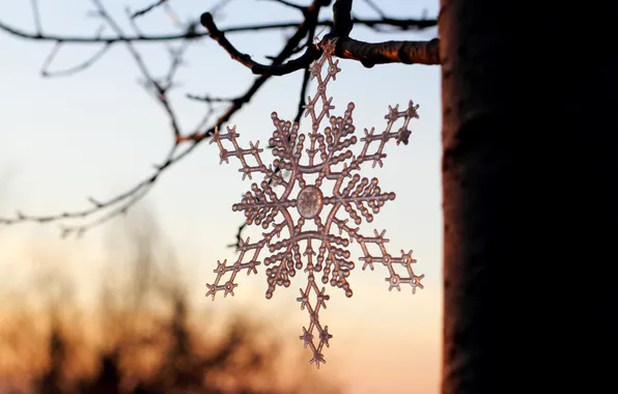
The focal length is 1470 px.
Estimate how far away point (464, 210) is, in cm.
40.9
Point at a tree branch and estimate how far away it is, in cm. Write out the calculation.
Position in the image: (389, 52)
Edges: (335, 50), (439, 53)
Size in the image = sqrt((439 - 335)^2 + (53 - 50)^2) = 104 px
Actual size ≈ 3.6 cm
Depth = focal length * actual size / size in the image = 1470 * 3.6 / 104 = 50.9 cm
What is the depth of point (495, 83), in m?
0.409
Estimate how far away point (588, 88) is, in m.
0.399
